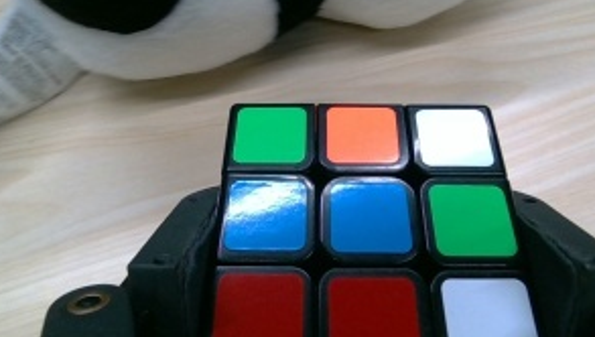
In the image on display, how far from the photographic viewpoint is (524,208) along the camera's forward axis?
0.09 meters

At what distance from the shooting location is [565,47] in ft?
0.69

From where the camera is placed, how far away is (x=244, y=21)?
0.529 ft

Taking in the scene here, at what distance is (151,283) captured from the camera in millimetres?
67

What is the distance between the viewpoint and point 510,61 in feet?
0.67

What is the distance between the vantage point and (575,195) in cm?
16.2

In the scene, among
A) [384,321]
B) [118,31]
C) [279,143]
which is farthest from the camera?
[118,31]

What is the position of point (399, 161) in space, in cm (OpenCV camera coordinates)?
(2.1, -0.1, 8.9)

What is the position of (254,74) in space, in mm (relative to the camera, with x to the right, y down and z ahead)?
(-19, -43, 207)

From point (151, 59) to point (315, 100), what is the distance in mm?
69

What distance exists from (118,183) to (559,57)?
0.20 meters

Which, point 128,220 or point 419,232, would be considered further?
point 128,220

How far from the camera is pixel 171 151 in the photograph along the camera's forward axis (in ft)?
0.60

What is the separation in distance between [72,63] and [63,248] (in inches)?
3.54

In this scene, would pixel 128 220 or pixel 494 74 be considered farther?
pixel 494 74

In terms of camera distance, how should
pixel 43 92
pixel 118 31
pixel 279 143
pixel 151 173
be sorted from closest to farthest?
1. pixel 279 143
2. pixel 118 31
3. pixel 151 173
4. pixel 43 92

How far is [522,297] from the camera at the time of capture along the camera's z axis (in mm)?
72

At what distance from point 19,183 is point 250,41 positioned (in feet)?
0.35

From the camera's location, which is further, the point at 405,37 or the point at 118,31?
the point at 405,37

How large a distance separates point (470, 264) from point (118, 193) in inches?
5.45

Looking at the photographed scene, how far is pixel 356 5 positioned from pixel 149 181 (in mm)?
110

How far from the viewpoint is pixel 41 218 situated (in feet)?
0.55

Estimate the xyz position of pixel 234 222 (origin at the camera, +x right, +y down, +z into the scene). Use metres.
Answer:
(-0.012, 0.010, 0.083)
